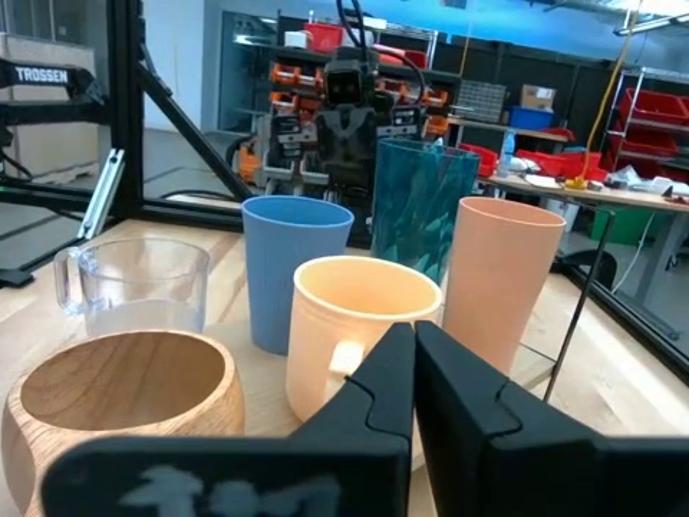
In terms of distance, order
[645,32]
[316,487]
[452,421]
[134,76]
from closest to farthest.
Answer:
[316,487]
[452,421]
[134,76]
[645,32]

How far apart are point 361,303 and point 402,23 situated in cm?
462.8

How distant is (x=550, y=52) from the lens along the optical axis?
171.57 inches

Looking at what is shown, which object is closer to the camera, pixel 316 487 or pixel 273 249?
pixel 316 487

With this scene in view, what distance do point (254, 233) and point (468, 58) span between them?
4.627 metres

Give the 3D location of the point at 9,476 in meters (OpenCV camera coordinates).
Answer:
(-0.125, 0.081, 0.177)

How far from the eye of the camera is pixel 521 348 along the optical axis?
0.415 metres

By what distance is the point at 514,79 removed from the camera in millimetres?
4382

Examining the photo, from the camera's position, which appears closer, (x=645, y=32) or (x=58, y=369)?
(x=58, y=369)

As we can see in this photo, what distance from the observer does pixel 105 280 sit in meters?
0.265

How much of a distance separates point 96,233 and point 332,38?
195.2cm

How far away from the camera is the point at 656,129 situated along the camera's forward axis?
4306mm

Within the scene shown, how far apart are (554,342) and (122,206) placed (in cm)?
64.3

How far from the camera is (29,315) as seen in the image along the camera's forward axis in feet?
1.470

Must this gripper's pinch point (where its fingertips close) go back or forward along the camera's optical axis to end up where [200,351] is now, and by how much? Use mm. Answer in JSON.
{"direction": "forward", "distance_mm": 132}

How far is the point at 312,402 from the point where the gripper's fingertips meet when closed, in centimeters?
17.1

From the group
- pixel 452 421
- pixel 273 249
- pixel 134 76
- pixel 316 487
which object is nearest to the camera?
pixel 316 487

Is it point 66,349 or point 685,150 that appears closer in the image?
point 66,349

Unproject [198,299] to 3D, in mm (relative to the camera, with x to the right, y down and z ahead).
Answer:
(-91, 26, 297)

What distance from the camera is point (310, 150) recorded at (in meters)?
0.589

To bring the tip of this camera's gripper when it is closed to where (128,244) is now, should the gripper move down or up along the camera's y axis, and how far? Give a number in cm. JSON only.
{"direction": "up", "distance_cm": 2.8}

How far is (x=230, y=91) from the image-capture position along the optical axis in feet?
16.439

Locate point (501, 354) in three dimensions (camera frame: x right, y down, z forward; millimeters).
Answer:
(117, 71, 339)

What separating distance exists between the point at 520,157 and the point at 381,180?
7.839ft

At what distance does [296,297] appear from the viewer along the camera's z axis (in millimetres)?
256

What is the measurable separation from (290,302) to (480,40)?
4734 millimetres

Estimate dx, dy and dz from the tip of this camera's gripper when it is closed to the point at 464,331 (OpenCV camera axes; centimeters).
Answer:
(7.4, 3.5, 23.3)
